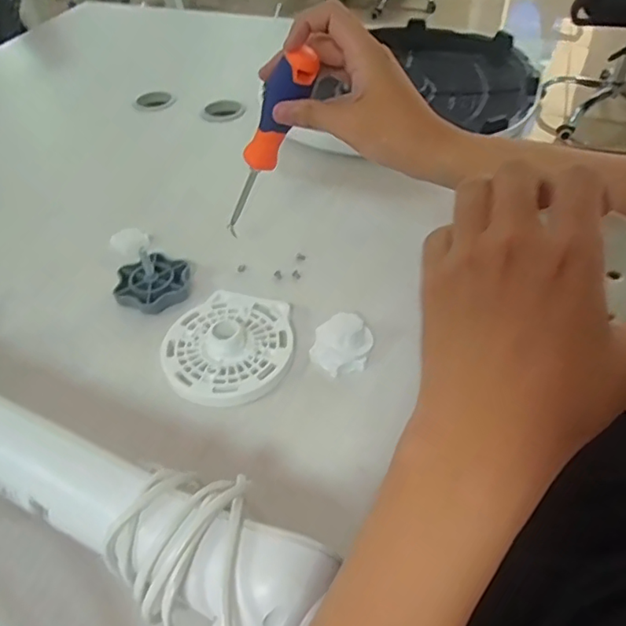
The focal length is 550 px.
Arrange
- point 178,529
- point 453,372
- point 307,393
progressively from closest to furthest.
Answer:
point 453,372, point 178,529, point 307,393

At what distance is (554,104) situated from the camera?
2.591m

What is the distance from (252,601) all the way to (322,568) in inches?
1.63

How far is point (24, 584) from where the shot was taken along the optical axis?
380 millimetres

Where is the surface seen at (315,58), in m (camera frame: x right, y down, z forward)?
(0.002, -0.186, 0.404)

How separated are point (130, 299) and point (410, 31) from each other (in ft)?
2.333

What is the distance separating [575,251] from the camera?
217 millimetres

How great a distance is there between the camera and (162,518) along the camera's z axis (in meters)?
0.324

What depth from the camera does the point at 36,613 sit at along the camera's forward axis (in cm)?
36.8

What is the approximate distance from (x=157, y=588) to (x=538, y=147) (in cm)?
35.7

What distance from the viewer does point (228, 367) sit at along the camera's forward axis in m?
0.480

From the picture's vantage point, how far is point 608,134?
246.1 cm

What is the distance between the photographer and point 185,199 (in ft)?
3.054

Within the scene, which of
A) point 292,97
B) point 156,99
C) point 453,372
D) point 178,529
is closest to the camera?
point 453,372

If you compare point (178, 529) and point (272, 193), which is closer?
point (178, 529)

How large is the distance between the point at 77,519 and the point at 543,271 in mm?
311

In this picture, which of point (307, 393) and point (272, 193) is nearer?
point (307, 393)

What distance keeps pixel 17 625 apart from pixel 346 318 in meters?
0.329

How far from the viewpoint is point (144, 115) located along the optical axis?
0.892 metres

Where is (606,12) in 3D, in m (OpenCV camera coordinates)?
(1.090, -1.113, 2.049)

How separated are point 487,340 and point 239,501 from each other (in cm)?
18.2

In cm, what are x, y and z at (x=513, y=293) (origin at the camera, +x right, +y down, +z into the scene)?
(7.8, -0.8, 21.7)

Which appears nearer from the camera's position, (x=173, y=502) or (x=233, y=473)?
(x=173, y=502)
